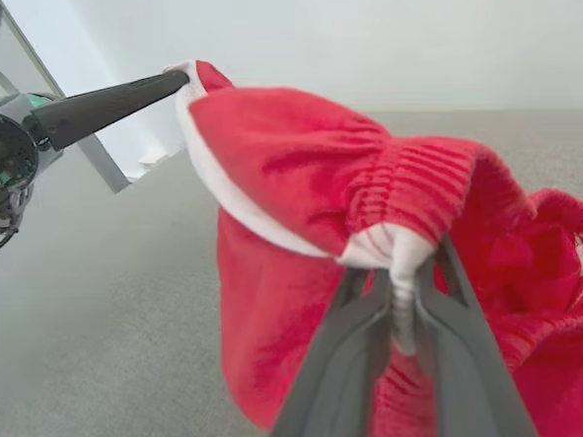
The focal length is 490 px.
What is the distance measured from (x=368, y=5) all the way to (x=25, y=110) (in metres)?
0.521

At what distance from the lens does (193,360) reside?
0.348 m

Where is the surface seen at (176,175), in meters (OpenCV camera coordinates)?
(-0.141, -0.056, 0.671)

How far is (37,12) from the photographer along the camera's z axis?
1.238 metres

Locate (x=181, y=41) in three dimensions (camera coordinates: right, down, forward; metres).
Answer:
(-0.213, -0.354, 1.053)

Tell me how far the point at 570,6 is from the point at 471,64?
153mm

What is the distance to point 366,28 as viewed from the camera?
714 millimetres

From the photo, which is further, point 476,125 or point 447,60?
point 447,60

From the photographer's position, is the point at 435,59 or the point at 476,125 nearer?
the point at 476,125

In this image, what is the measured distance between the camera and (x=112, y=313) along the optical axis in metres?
0.449

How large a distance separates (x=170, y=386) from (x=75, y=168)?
1.155 metres

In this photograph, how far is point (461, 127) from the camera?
0.447 meters

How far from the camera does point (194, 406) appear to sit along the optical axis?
31.6 centimetres

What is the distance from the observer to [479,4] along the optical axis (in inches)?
22.46

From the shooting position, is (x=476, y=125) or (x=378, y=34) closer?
(x=476, y=125)

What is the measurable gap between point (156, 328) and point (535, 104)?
0.515 meters

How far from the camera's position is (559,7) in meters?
0.503

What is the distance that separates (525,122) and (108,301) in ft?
1.329

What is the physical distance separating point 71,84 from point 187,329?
1096 mm

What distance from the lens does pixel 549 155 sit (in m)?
0.347

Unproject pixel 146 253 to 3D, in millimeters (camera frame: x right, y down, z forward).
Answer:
(-134, 33, 510)
